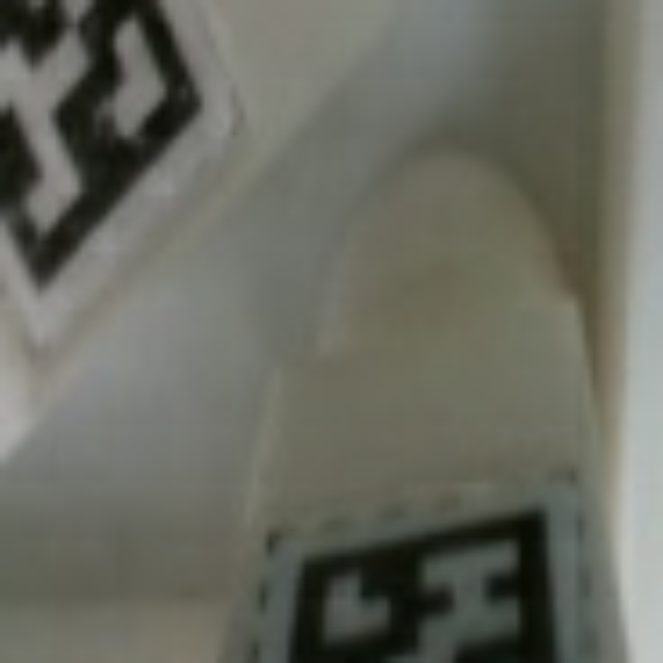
[INFO] depth gap pixel x=198, y=601 vs pixel x=385, y=616: 6.9 centimeters.
[INFO] pixel x=327, y=118 depth (from camera): 14.9 centimeters.
[INFO] pixel x=435, y=637 depth from viewpoint: 9.2 centimeters.
[INFO] pixel x=46, y=248 depth: 12.4 centimeters.
[INFO] sensor-to-pixel x=306, y=378 distance: 12.0 centimeters.
[INFO] pixel x=25, y=644 camera distance: 16.2 centimeters.
[INFO] pixel x=25, y=644 to pixel x=435, y=637 dist: 8.6 centimeters.
